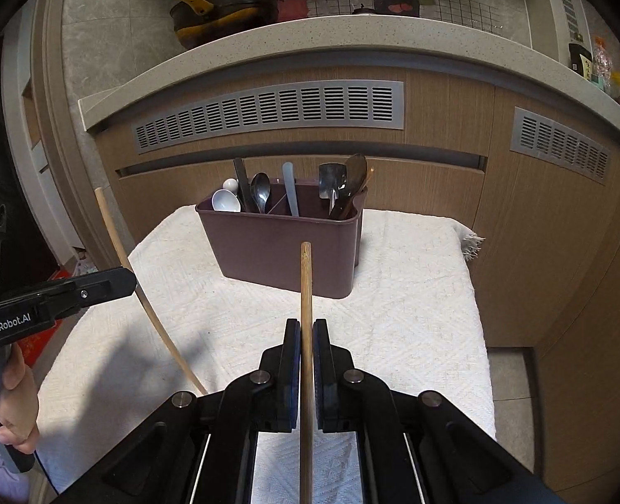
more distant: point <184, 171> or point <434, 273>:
point <184, 171>
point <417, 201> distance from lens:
16.5 in
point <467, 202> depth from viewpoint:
15.2 in
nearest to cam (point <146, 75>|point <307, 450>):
point <307, 450>
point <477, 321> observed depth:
9.3 in
